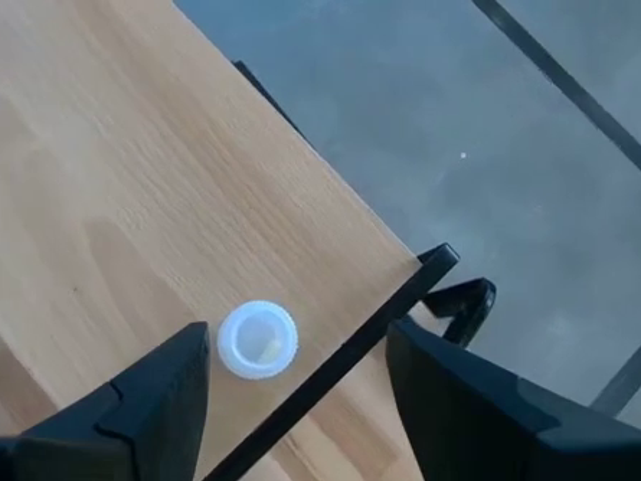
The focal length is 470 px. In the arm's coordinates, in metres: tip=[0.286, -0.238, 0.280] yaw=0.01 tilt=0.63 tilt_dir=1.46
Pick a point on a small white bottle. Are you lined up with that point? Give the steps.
Small white bottle: pixel (255, 342)
Going straight down, the gripper lands at: (269, 359)
Error right in the picture ≈ -0.006 m
Error up in the picture ≈ 0.007 m
Picture right, in the arm's axes = (cos(yaw), sin(yaw)) = (cos(0.01), sin(0.01)) = (1.000, 0.010)
Picture up, in the arm's axes = (-sin(yaw), cos(yaw)) = (-0.010, 1.000)
Move = error right × picture right + error up × picture up = -0.006 × (1.000, 0.010) + 0.007 × (-0.010, 1.000) = (-0.006, 0.007) m
New position = tip + move = (0.286, -0.238) + (-0.006, 0.007) = (0.280, -0.231) m
Length of the move = √((-0.006)² + 0.007²) = 0.009 m
Lined up (within 0.02 m)? 0.009 < 0.02, so yes
